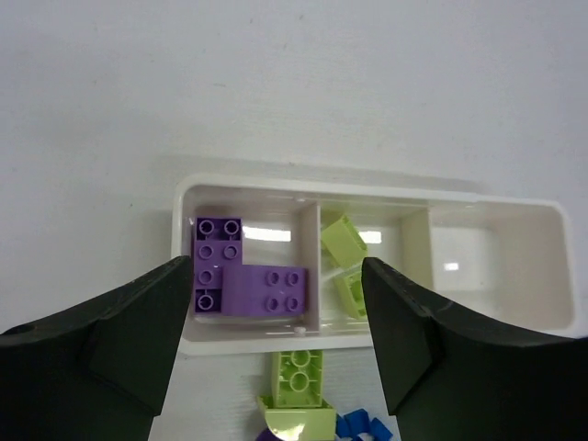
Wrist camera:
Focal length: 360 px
Operator: Imagine looking back at the camera from the far side of the scene. Would the purple two-by-four brick at x=217, y=234 be on your right or left compared to the small lime yellow-green brick at x=342, y=239?
Robot: Right
Operator: False or true: from the camera, it is false that the purple two-by-four brick at x=217, y=234 is right of the small lime yellow-green brick at x=342, y=239?
Robot: True
